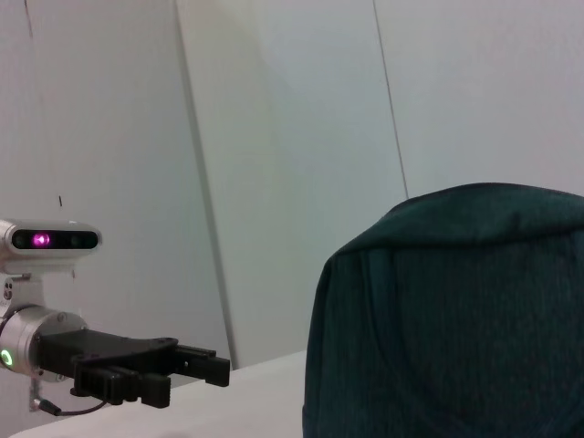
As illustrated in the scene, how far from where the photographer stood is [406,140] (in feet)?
2.542

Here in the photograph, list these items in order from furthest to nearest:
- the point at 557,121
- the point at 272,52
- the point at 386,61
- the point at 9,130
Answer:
the point at 9,130 → the point at 272,52 → the point at 386,61 → the point at 557,121

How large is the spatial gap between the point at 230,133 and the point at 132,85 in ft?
1.065

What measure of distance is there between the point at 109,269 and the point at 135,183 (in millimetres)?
216

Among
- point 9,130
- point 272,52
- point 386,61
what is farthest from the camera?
point 9,130

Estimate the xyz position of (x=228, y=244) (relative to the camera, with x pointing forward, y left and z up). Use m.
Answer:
(1.319, 0.166, -0.056)

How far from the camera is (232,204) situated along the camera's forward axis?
1.269m

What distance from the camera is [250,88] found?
1.118 metres

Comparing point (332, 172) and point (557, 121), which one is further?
point (332, 172)

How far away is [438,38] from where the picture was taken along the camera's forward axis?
69.9 centimetres

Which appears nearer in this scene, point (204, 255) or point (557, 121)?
point (557, 121)

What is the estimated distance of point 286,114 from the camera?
1.020 meters

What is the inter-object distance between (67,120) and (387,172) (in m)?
0.854

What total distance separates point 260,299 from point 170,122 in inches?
20.15

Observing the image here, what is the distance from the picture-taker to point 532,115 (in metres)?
0.613

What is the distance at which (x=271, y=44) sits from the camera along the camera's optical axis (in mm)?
1025

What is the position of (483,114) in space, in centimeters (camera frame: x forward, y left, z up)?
(66.4, -22.1, 12.7)

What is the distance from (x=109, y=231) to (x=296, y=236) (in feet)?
1.739

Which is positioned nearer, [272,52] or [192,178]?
[272,52]

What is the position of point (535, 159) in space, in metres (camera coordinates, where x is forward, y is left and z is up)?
(0.620, -0.264, 0.069)

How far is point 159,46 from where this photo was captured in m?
1.394

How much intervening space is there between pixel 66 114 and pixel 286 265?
0.656m

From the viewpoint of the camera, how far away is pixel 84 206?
1.320 m
